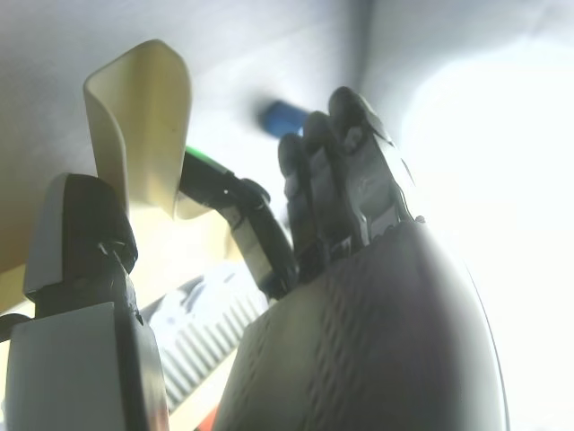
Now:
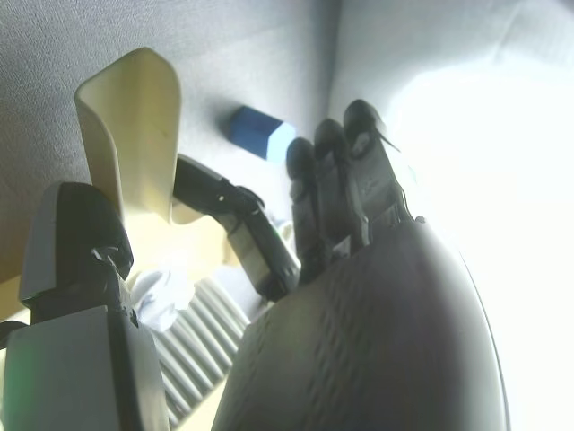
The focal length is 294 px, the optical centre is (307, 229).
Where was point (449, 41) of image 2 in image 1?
[477, 32]
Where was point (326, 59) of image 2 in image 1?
[357, 54]
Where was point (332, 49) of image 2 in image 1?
[363, 44]
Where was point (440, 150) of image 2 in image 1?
[469, 139]
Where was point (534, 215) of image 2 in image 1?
[565, 205]
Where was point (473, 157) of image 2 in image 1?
[502, 146]
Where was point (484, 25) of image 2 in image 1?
[512, 15]
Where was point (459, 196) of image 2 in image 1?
[489, 185]
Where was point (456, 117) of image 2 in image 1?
[484, 106]
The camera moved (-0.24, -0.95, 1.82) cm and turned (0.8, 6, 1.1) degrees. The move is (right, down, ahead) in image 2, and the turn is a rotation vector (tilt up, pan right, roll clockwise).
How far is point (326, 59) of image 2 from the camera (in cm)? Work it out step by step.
Match in image 1: (357, 54)
Lens distortion: small
With the camera's turn undone = (357, 54) rotated by (-0.8, -6, -1.1) degrees = (322, 61)
Shift in x = 322 − 326 = -4 px, too small to triangulate
Depth by eye ≈ 26.8 cm
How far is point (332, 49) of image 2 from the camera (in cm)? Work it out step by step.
Match in image 1: (363, 44)
Lens distortion: small
With the camera's turn undone = (363, 44) rotated by (-0.8, -6, -1.1) degrees = (328, 51)
Shift in x = 328 − 332 = -4 px, too small to triangulate
Depth by eye ≈ 26.9 cm
